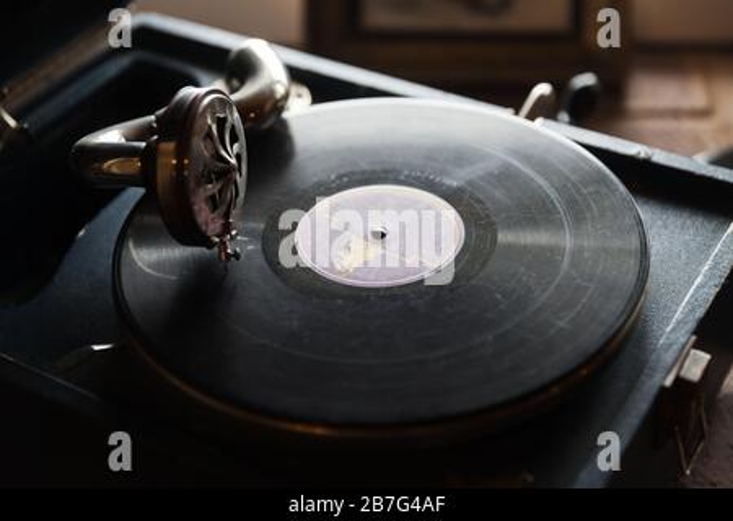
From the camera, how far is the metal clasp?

roughly 0.840 m

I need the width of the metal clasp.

roughly 0.020 m

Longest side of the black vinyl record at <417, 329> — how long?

roughly 0.244 m

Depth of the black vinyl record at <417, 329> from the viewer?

roughly 0.828 m

